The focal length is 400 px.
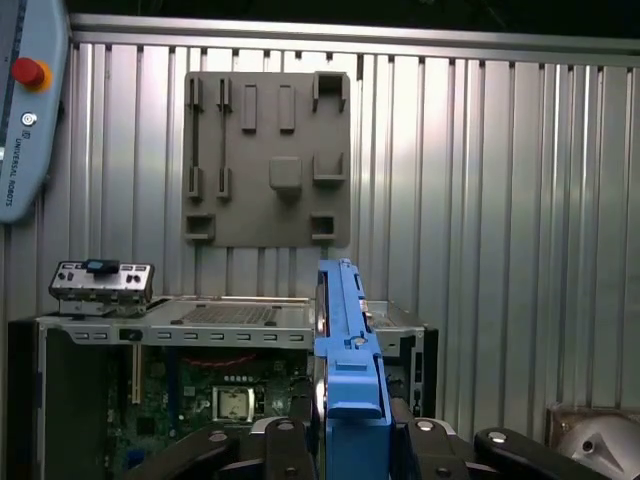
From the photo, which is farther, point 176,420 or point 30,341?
point 176,420

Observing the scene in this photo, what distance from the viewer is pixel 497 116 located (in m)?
0.508

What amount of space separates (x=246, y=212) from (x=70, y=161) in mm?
231

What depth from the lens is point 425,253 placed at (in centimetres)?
50.7

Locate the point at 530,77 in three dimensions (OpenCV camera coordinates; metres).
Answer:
(0.274, -0.217, 0.508)

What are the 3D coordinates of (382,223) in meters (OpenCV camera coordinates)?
(0.080, -0.027, 0.505)

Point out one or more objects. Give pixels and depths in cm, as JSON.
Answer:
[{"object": "disk", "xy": [347, 341], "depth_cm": 16.1}, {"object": "pendant", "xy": [25, 100], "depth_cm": 45.1}]

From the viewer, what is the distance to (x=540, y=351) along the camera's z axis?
1.682 feet

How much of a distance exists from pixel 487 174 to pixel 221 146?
33.9cm

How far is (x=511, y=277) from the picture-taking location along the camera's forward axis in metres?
0.510

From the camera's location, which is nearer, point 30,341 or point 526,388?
point 30,341

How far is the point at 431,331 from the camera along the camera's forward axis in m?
0.336

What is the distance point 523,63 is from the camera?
1.665ft

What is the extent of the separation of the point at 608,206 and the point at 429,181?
9.51 inches

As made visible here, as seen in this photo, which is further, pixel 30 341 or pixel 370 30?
pixel 370 30

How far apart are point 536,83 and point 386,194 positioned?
0.244 meters

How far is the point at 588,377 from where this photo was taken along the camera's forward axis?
0.516 m

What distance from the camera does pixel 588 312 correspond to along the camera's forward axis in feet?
1.688
